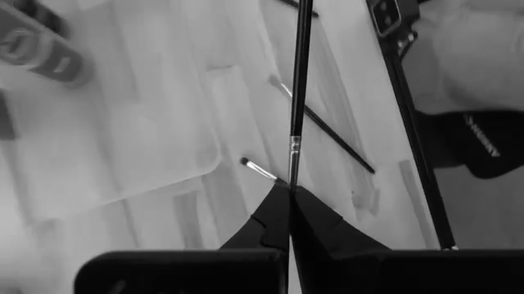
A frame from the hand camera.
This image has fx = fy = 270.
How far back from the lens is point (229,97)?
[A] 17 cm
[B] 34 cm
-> B
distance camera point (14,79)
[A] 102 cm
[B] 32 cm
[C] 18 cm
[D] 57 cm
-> B
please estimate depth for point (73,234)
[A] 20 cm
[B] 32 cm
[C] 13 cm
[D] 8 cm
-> B
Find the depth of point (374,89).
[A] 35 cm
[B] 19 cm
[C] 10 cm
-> A
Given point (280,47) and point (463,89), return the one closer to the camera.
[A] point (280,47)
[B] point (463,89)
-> A
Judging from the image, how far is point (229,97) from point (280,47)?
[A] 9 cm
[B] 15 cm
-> A
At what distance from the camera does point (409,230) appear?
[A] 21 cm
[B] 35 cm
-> B
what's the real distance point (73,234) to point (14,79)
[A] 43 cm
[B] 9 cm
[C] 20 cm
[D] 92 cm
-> C
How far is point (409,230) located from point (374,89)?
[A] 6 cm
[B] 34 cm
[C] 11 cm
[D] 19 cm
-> D
